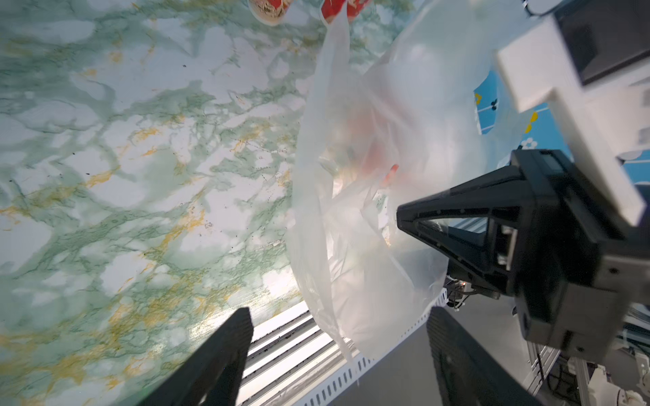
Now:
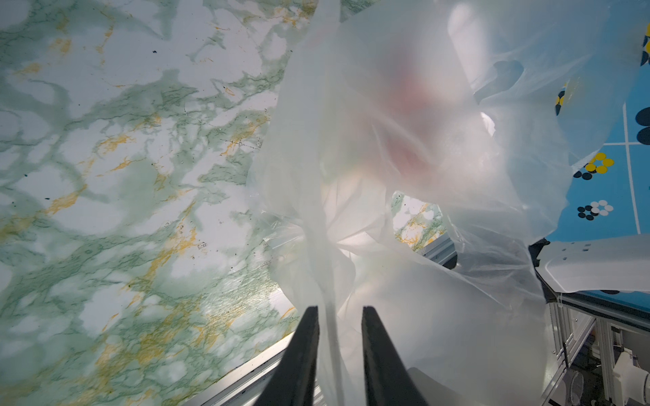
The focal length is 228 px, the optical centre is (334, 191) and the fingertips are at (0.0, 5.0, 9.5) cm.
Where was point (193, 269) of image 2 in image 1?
[199, 245]
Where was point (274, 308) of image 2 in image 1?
[266, 287]
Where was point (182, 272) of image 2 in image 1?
[190, 247]
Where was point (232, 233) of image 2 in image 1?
[234, 217]
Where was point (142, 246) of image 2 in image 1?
[159, 221]
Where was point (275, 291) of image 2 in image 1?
[268, 272]
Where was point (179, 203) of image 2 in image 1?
[193, 187]
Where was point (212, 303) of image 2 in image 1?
[213, 277]
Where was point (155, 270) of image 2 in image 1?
[167, 243]
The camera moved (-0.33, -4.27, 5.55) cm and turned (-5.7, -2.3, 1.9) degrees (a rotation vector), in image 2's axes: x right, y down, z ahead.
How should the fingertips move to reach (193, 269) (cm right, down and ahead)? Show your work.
In image 1: (199, 245)
Lens distortion: small
Without the rotation = (199, 245) rotated by (5.7, 2.3, -1.9) degrees = (215, 225)
Parallax in y = 225 - 269 = -44 px
Pixels from centre = 225 - 191 = 34 px
Depth = (focal length * move down - pixels from centre * move ahead) / parallax = (228 * (-4.27) - 34 * 5.55) / (-44) = (-973.56 - 188.7) / (-44) = -1162.26 / (-44) = 26.4 cm
Right of the camera ~ -16.5 cm
Down from the camera ~ 8.6 cm
From the fingertips = (right, down, depth) - fingertips = (-16.5, 8.6, 26.4) - (0.0, 5.0, 9.5) = (-16.5, 3.6, 16.9) cm
If I closed now, would that point be between the fingertips? no
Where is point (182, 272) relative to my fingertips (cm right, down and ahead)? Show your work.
In image 1: (190, 247)
Lens distortion: small
Without the rotation = (190, 247) rotated by (5.7, 2.3, -1.9) degrees = (207, 227)
Parallax in y = 227 - 272 = -45 px
Pixels from centre = 227 - 191 = 36 px
Depth = (focal length * move down - pixels from centre * move ahead) / parallax = (228 * (-4.27) - 36 * 5.55) / (-45) = (-973.56 - 199.8) / (-45) = -1173.36 / (-45) = 26.1 cm
Right of the camera ~ -17.6 cm
Down from the camera ~ 8.7 cm
From the fingertips = (right, down, depth) - fingertips = (-17.6, 8.7, 26.1) - (0.0, 5.0, 9.5) = (-17.6, 3.7, 16.6) cm
If I closed now, would that point be between the fingertips? no
